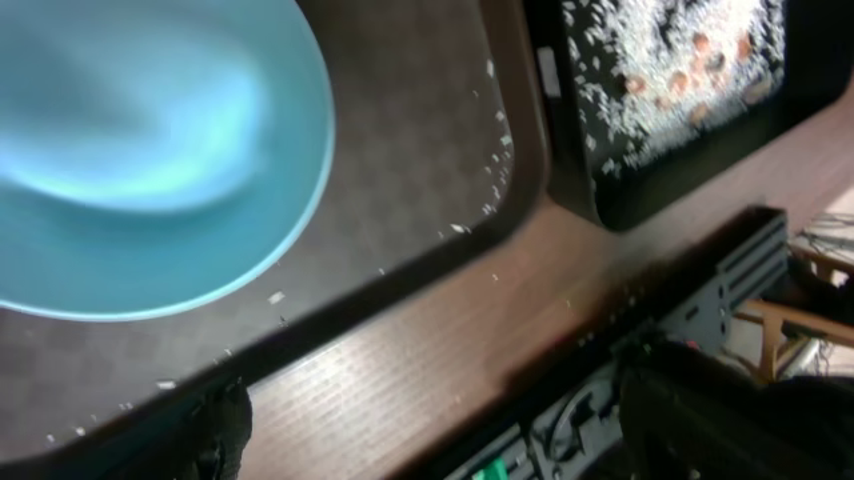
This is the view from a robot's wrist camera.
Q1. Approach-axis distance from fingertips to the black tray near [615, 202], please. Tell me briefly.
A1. Roughly 18.3 cm ahead of the tips.

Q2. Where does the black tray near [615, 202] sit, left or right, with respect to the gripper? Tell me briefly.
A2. right

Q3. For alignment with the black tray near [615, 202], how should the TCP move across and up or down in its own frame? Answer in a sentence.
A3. It's 11.6 cm right and 2.5 cm down in the gripper's frame.

